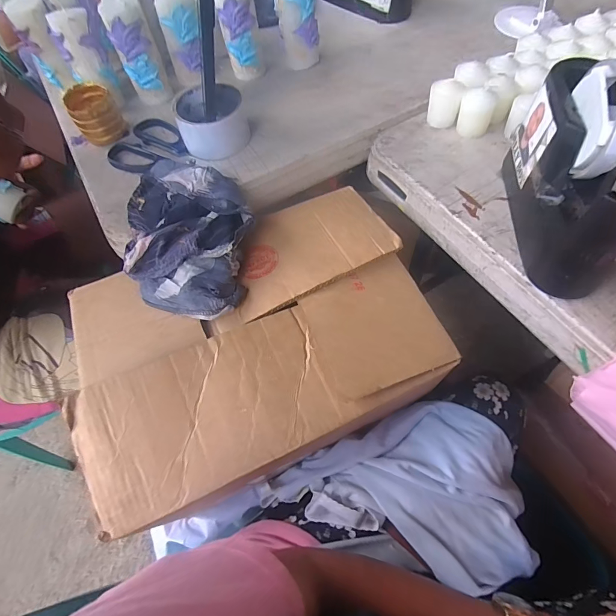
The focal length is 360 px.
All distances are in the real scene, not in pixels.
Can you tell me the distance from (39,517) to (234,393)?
1024mm

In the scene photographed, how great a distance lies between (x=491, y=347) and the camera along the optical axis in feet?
3.51

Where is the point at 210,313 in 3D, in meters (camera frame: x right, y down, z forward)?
(-0.098, 0.006, 0.368)

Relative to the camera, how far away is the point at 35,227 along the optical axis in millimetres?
685

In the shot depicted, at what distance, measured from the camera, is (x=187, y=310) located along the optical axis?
1.224 feet

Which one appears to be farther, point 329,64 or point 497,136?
point 329,64

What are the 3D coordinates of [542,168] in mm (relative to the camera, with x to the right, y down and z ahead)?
(202, -120, 314)

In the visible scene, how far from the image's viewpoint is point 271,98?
509 mm

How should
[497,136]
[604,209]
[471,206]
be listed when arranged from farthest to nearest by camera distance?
[497,136] > [471,206] > [604,209]

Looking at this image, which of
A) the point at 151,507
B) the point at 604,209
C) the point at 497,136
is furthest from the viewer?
the point at 497,136

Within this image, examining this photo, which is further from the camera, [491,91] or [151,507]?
[491,91]

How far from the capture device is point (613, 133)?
260mm

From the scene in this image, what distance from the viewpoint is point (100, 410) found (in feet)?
1.07

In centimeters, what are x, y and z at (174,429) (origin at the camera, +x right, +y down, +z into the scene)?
(-12.2, 11.1, 33.1)

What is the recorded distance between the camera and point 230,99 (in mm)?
456

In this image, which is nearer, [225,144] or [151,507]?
[151,507]

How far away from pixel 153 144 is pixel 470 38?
0.49 m

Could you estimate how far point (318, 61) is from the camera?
54.5 cm

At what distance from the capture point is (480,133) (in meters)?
0.43

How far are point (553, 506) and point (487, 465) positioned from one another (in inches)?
12.48

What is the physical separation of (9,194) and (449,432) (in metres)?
0.63

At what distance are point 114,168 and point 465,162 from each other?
42.0 centimetres

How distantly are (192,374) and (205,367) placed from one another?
0.044ft
